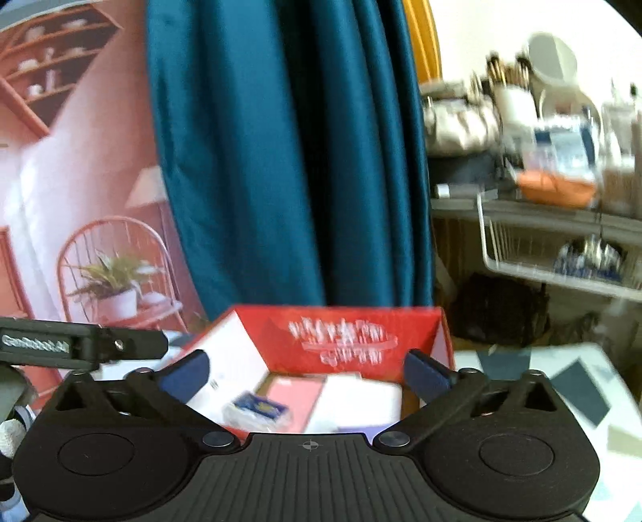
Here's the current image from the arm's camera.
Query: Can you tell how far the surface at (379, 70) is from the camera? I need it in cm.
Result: 36.2 cm
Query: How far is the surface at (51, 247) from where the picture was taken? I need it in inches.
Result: 26.8 in
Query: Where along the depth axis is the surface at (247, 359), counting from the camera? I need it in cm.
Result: 42.8 cm
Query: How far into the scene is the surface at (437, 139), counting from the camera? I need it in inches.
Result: 18.3 in
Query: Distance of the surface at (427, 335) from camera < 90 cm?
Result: Yes
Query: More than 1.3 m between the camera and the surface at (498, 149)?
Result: No
